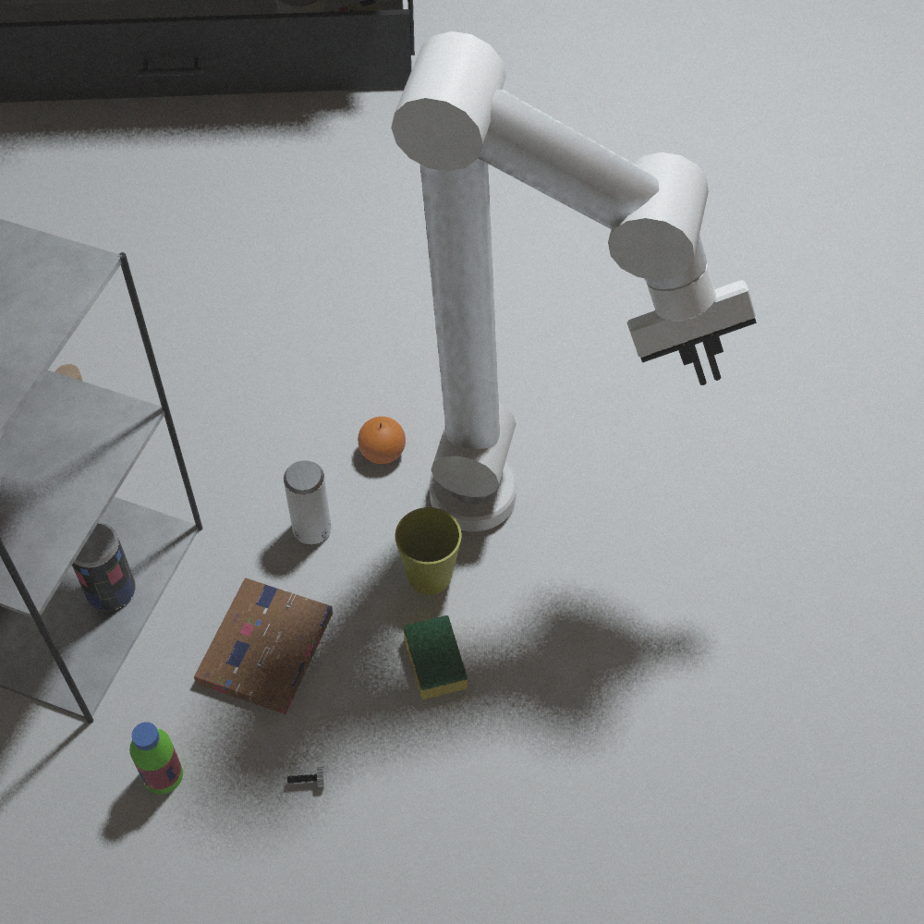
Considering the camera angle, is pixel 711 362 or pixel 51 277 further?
pixel 711 362

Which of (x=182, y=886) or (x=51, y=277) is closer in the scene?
(x=51, y=277)

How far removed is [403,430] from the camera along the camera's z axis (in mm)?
1981

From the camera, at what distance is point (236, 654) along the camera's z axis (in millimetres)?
1807

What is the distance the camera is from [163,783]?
1.697m

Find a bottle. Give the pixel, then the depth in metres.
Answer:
(155, 759), 1.648 metres

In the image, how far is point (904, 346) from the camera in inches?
83.67

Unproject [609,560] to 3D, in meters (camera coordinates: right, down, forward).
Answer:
(0.200, 0.134, 1.912)

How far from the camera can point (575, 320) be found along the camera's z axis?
2151 mm

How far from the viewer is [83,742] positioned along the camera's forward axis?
1761 millimetres

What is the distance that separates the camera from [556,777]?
1.737 m

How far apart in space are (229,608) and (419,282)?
63.3cm

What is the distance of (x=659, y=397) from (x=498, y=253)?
0.367 meters

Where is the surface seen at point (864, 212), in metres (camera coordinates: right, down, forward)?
(0.652, -0.403, 2.281)

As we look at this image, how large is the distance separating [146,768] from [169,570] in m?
0.319

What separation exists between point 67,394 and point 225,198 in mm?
678

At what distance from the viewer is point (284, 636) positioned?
5.979ft

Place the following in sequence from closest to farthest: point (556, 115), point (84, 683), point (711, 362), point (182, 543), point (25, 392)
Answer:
point (25, 392), point (711, 362), point (84, 683), point (182, 543), point (556, 115)

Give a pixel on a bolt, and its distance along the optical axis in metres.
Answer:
(309, 778), 1.720 metres
